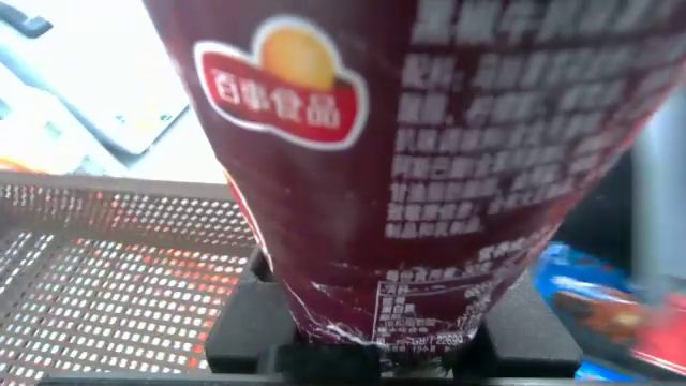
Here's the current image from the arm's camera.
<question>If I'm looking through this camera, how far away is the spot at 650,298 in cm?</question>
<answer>46.7 cm</answer>
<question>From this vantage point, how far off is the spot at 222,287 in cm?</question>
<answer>35.4 cm</answer>
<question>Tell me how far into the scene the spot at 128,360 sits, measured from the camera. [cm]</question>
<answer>32.5 cm</answer>
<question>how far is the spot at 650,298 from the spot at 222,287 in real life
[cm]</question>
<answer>55.0 cm</answer>
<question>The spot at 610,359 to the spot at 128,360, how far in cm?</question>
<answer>60.1 cm</answer>
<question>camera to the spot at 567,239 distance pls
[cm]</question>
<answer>54.2 cm</answer>
